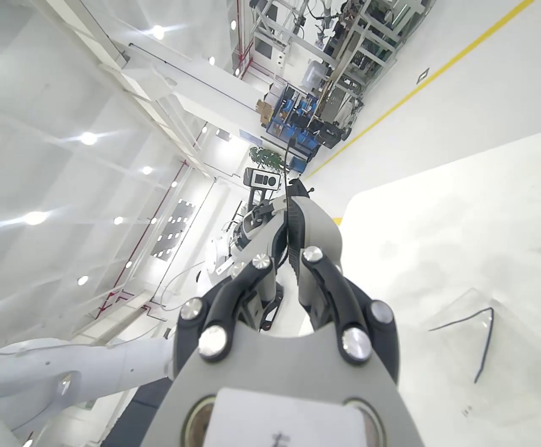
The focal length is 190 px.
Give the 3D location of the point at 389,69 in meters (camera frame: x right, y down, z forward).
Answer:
(1.639, -2.239, 3.016)

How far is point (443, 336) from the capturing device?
0.27 meters

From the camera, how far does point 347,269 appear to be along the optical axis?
551 mm

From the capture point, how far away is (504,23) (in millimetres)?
1305

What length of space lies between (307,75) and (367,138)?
243.1 centimetres

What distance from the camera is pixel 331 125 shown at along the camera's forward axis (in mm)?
3818

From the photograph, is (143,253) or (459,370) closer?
(459,370)

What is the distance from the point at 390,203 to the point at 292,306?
2.54m

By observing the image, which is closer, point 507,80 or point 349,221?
point 349,221

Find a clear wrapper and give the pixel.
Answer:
[465,309]

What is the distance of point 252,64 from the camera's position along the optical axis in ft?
22.97

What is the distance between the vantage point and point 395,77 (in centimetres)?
263.1

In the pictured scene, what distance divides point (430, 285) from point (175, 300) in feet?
27.98

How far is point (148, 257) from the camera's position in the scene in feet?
23.95

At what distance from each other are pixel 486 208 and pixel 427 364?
0.25 meters

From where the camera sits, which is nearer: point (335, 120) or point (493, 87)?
point (493, 87)

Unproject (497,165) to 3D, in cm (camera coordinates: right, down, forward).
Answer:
(34.7, -7.3, 31.0)

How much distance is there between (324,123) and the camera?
151.93 inches

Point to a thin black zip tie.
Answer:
(290, 145)
